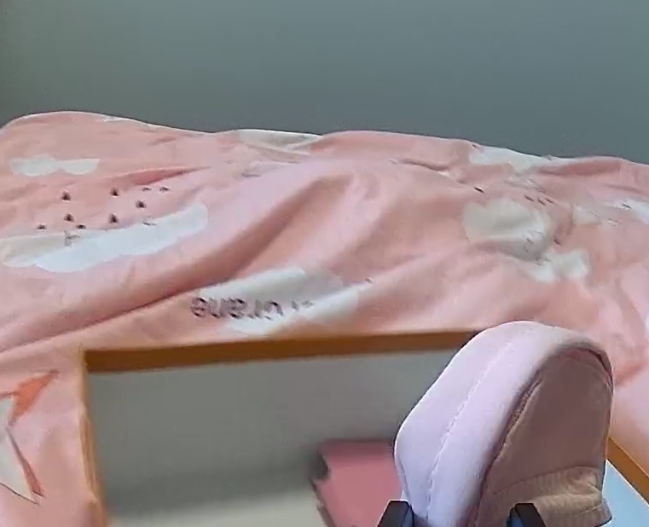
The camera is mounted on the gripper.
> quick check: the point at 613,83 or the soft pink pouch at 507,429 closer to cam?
soft pink pouch at 507,429
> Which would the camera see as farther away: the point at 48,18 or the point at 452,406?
point at 48,18
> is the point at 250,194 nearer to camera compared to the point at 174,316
No.
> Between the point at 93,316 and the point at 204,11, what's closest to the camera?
point at 93,316
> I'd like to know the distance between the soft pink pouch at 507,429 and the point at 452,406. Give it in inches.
0.5
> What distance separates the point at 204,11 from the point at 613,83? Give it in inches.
52.0
